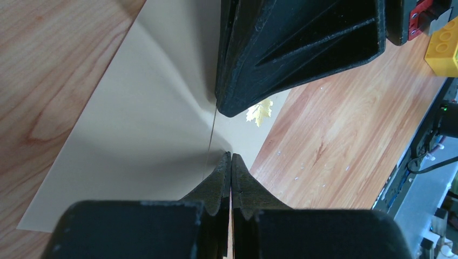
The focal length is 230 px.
### How far ahead along the tool axis is the yellow studded block from the TCP? Answer in a sentence.
It's 21.1 centimetres.

### Checking alignment with the yellow studded block: does the arm go left or right? Tell me briefly.
right

